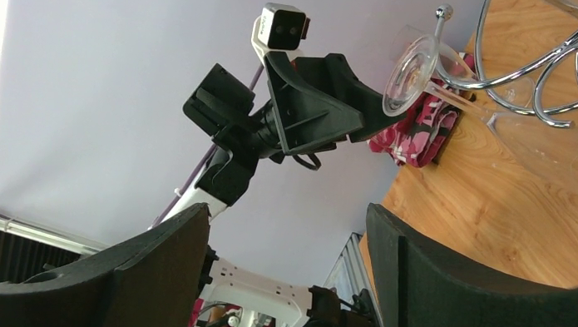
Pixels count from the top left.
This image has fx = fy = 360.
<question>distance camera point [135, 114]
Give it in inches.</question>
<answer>33.7 in</answer>
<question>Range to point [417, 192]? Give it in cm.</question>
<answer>72.3 cm</answer>
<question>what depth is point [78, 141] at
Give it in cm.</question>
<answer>87.9 cm</answer>
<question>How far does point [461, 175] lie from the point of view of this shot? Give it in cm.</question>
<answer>60.6 cm</answer>
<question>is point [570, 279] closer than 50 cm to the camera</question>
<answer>yes</answer>
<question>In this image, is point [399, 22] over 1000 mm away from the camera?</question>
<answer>no</answer>
